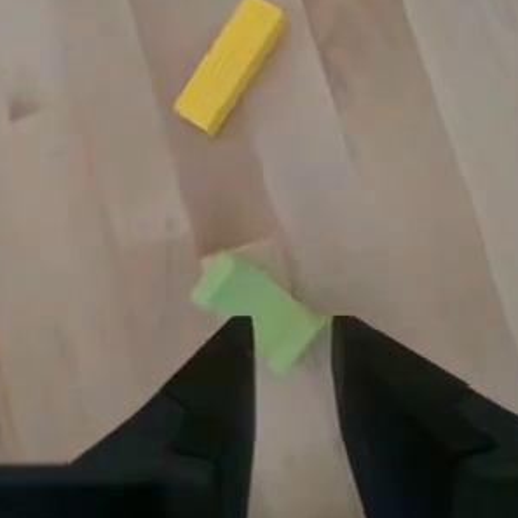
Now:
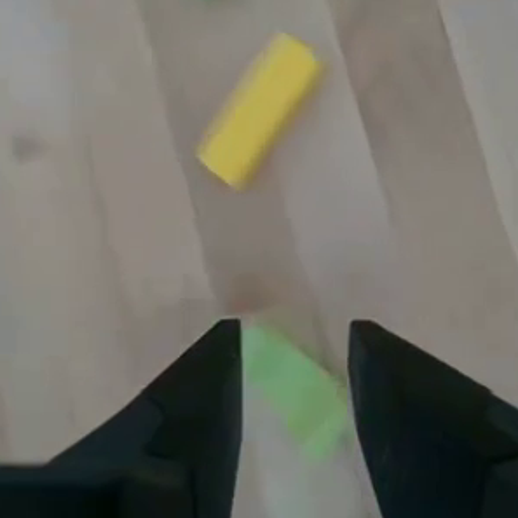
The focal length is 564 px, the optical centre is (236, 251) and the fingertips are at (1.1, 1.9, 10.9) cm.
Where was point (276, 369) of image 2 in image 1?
[248, 296]
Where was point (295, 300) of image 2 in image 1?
[266, 235]
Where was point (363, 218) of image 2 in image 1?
[326, 157]
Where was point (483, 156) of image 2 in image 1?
[433, 93]
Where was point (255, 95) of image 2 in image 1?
[226, 48]
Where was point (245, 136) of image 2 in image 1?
[218, 88]
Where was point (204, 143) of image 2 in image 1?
[183, 97]
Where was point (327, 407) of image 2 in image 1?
[293, 326]
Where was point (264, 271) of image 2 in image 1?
[236, 209]
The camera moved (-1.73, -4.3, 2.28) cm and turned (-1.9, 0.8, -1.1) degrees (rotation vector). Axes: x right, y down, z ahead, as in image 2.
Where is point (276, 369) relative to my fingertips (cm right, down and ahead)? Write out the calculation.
In image 1: (248, 296)
Lens distortion: small
Without the rotation = (248, 296) rotated by (1.9, -0.8, 1.1) degrees = (239, 277)
Shift in y = 277 − 369 = -92 px
Pixels from centre = 277 − 251 = 26 px
Depth = (focal length × move down − pixels from centre × move ahead) ÷ shift = (564 × (-4.3) − 26 × 2.28) ÷ (-92) = (-2425.2 − 59.28) ÷ (-92) = -2484.48 ÷ (-92) = 27.0 cm
Right of the camera = (x − centre x) × depth ÷ focal length = (276 − 236) × 27.0 ÷ 564 = 1.9 cm
Down from the camera = (y − centre y) × depth ÷ focal length = (369 − 251) × 27.0 ÷ 564 = 5.6 cm
Offset = (right, down, depth) − fingertips = (1.9, 5.6, 27.0) − (1.1, 1.9, 10.9) = (0.8, 3.7, 16.1) cm
Between the fingers? no
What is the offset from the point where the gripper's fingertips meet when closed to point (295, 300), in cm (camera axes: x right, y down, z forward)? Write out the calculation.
In image 1: (266, 235)
Lens distortion: small
Without the rotation = (266, 235) rotated by (1.9, -0.8, 1.1) degrees = (259, 217)
Shift in y = 217 − 300 = -83 px
Pixels from centre = 217 − 251 = -34 px
Depth = (focal length × move down − pixels from centre × move ahead) ÷ shift = (564 × (-4.3) − (-34) × 2.28) ÷ (-83) = (-2425.2 − (-77.52)) ÷ (-83) = -2347.68 ÷ (-83) = 28.3 cm
Right of the camera = (x − centre x) × depth ÷ focal length = (295 − 236) × 28.3 ÷ 564 = 3.0 cm
Down from the camera = (y − centre y) × depth ÷ focal length = (300 − 251) × 28.3 ÷ 564 = 2.5 cm
Offset = (right, down, depth) − fingertips = (3.0, 2.5, 28.3) − (1.1, 1.9, 10.9) = (1.9, 0.6, 17.4) cm
Between the fingers? no
